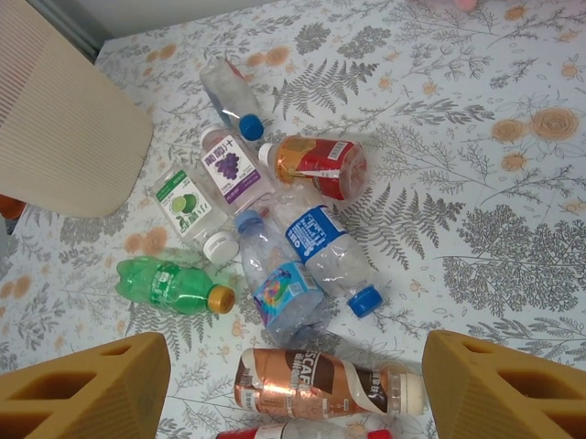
1. Relative to the green bottle at (169, 286), is a rightward gripper move in the camera view a move toward or away from it?
away from
2. If the green bottle at (169, 286) is dragged toward the brown coffee bottle at (316, 385), which side of the green bottle at (169, 286) trails, left or right?
left
